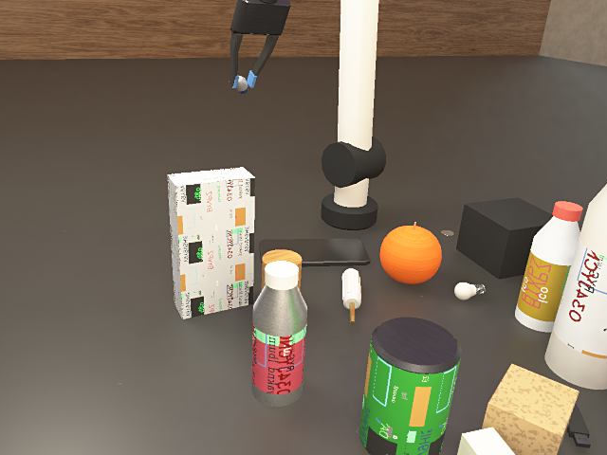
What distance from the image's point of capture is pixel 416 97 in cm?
206.4

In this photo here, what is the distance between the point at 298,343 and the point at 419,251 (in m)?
0.268

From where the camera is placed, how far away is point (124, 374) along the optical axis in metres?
0.548

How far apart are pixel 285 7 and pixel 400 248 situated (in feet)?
1.657

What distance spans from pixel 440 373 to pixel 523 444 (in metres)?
0.101

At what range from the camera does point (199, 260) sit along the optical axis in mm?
619

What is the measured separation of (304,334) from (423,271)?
0.854 ft

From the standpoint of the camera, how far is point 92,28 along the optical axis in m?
2.436

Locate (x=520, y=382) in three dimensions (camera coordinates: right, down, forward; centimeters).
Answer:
(19.1, 13.6, 46.8)

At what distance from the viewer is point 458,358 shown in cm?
42.5

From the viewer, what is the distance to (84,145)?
1.255m

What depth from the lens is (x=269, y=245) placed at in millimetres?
815

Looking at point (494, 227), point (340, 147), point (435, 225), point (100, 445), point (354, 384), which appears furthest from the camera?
point (435, 225)

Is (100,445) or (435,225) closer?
(100,445)

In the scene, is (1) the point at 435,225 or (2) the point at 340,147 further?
(1) the point at 435,225

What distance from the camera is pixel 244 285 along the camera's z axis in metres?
0.661

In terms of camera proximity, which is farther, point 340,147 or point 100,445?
point 340,147

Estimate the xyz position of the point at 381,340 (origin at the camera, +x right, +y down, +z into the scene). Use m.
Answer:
(0.064, 0.092, 0.437)

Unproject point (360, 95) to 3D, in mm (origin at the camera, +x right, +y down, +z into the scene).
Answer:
(89, -204, 829)

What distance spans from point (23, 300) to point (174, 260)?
197 millimetres

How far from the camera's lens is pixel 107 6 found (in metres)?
2.430

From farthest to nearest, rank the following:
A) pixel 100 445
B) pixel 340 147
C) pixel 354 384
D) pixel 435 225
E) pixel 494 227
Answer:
pixel 435 225, pixel 340 147, pixel 494 227, pixel 354 384, pixel 100 445

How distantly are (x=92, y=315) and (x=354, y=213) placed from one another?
1.411 ft
